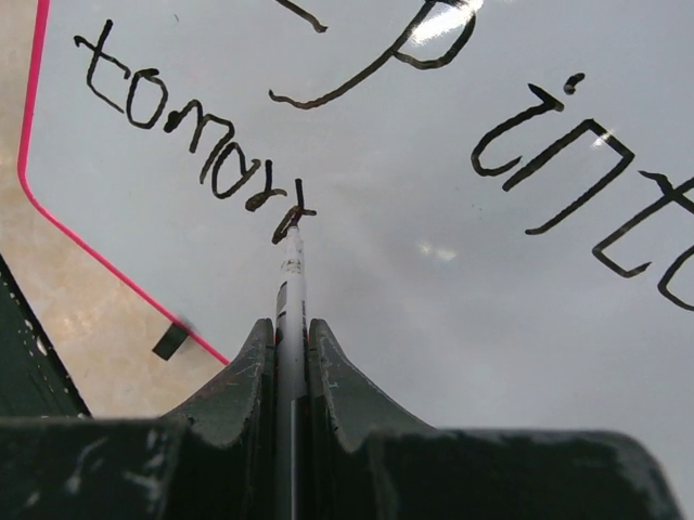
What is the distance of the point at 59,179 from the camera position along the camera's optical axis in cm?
27.1

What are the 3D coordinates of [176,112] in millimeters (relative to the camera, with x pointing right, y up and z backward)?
(-83, 72, -220)

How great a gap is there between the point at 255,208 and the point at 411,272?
84mm

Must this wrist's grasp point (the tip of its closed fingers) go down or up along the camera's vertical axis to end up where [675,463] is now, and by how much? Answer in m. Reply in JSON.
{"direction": "down", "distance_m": 0.074}

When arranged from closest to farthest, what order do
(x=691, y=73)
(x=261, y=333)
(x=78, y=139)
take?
(x=261, y=333)
(x=691, y=73)
(x=78, y=139)

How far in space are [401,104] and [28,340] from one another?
306 mm

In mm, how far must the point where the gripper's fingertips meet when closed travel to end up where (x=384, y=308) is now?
98

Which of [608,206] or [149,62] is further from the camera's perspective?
[149,62]

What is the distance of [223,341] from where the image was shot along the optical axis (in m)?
0.298

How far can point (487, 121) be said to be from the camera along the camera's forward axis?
0.176 metres

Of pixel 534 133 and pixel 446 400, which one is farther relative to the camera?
pixel 446 400

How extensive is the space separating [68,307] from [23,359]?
0.160 feet

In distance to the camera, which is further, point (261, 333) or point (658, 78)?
point (658, 78)

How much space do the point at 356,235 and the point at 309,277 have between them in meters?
0.040

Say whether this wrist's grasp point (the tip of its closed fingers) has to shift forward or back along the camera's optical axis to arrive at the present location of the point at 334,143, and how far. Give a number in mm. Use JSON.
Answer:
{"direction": "forward", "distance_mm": 53}

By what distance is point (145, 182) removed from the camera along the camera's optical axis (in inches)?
9.85

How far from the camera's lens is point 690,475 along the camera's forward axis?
23.0 centimetres

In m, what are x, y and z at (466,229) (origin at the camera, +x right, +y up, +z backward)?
(0.050, 0.013, -0.202)

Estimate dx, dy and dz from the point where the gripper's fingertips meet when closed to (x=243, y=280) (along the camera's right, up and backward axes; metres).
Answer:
(-0.044, 0.010, -0.116)

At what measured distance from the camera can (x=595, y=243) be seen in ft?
0.611

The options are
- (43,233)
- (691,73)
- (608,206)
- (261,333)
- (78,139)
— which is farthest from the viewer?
(43,233)

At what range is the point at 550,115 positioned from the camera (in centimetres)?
16.8

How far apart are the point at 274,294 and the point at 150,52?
0.136m

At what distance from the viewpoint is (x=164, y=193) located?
250 mm

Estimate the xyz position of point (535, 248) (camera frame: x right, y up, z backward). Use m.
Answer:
(0.076, 0.005, -0.195)

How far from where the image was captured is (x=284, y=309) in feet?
0.451
